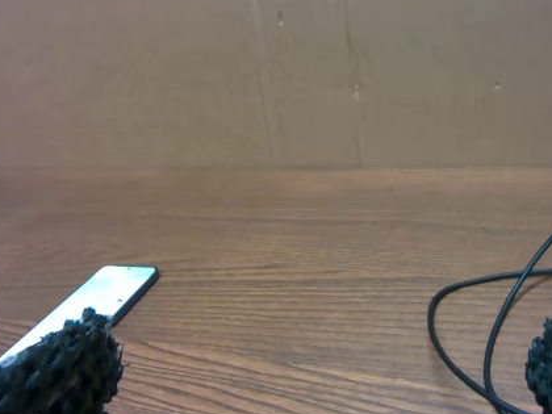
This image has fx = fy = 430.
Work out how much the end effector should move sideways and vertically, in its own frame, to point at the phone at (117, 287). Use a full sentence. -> In gripper coordinates, pointing the fingers straight at the phone at (117, 287) calls for a shift of 22.3 cm to the left and 20.6 cm down.
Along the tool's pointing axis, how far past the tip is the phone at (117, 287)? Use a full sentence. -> Ignoring sideways offset, the phone at (117, 287) is ahead of the fingertips along the approach axis by 27.6 cm.
